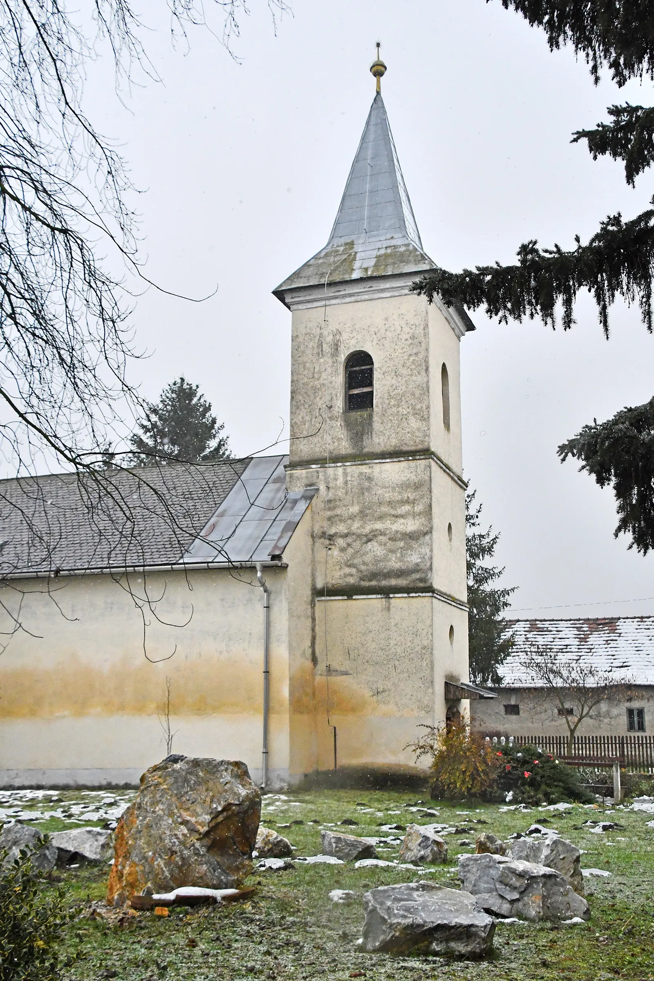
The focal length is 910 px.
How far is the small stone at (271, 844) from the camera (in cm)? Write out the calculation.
Endpoints: (254, 848), (295, 848)
Real size ≈ 39.4 cm
Size in the image = 295 - 254 = 41 px
Depth = focal length · real size / size in the image = 910 · 39.4 / 41 = 874.5 cm
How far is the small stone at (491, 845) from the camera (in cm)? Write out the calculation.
Endpoints: (475, 843), (506, 845)
Real size ≈ 27.3 cm
Size in the image = √((506 - 475)² + (845 - 843)²) = 31 px
Depth = focal length · real size / size in the image = 910 · 27.3 / 31 = 801.4 cm
